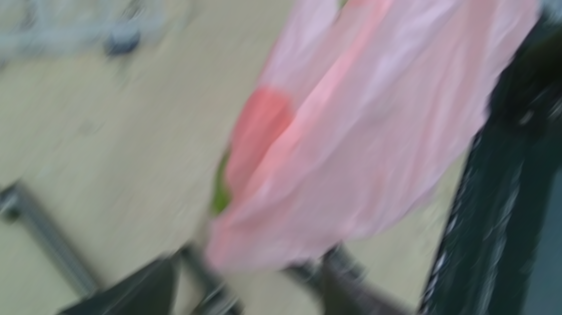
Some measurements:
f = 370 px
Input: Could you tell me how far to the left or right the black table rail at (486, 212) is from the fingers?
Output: 26.1 centimeters to the right
